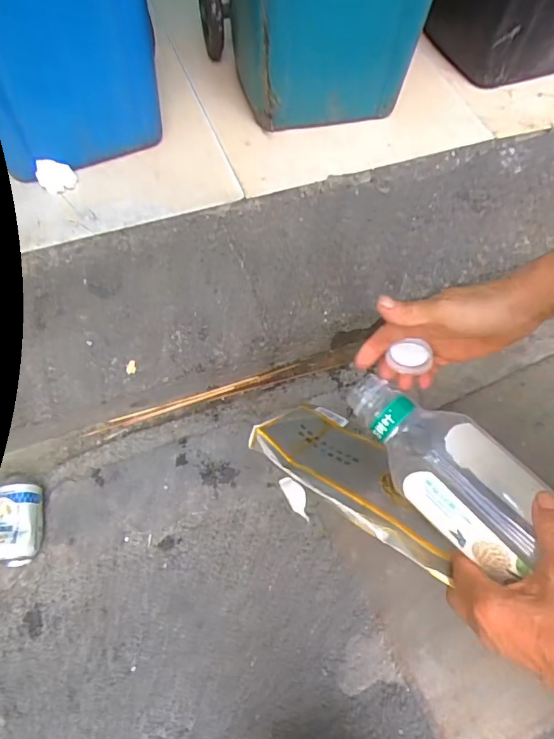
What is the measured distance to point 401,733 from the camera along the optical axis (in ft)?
2.135

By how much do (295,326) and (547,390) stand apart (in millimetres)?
485

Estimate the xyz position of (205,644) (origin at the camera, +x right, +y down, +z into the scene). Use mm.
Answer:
(-104, 398, 704)

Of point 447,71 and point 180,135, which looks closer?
point 180,135

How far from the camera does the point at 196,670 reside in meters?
0.688

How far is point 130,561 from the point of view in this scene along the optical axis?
0.763 meters

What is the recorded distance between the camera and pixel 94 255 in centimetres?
95.4

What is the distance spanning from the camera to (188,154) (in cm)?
110.1

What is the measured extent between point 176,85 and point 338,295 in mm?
666

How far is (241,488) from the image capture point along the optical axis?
81.7cm

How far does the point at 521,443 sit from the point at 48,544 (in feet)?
2.660

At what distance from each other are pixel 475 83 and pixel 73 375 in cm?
120.6

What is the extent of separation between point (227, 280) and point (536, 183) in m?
0.714

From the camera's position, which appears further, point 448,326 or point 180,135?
point 180,135

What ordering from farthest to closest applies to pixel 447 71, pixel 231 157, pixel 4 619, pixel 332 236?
1. pixel 447 71
2. pixel 231 157
3. pixel 332 236
4. pixel 4 619

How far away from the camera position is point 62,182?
100.8cm

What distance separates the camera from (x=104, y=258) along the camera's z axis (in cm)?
95.2

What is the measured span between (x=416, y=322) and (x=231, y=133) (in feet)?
3.022

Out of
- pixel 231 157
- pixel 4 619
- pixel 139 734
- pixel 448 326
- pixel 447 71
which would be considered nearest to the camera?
pixel 448 326

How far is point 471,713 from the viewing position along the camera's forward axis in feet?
2.148

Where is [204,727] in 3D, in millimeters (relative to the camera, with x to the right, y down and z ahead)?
(-98, 484, 657)

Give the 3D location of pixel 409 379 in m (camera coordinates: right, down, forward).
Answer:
(0.127, 0.010, 0.467)

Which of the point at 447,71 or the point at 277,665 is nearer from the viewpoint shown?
the point at 277,665
